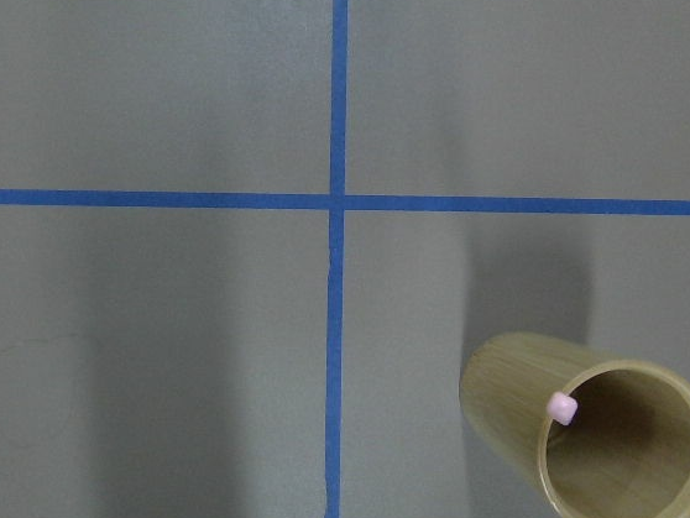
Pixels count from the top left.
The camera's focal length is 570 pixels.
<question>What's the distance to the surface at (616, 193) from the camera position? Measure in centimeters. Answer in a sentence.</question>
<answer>I'd say 38.9 centimeters.</answer>
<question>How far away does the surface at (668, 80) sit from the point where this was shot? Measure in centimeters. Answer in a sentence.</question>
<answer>It's roughly 39.2 centimeters from the lens.</answer>
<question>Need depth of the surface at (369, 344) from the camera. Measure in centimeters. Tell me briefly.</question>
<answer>About 37.8 centimeters from the camera.</answer>
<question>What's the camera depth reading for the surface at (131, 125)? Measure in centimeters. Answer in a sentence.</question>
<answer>I'd estimate 36.9 centimeters.</answer>
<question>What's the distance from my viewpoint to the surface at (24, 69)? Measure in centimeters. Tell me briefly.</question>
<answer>Looks like 36.4 centimeters.</answer>
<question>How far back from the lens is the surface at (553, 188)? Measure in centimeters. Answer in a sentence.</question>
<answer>It's roughly 38.6 centimeters from the lens.</answer>
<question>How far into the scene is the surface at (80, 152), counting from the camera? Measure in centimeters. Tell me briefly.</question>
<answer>About 36.6 centimeters.</answer>
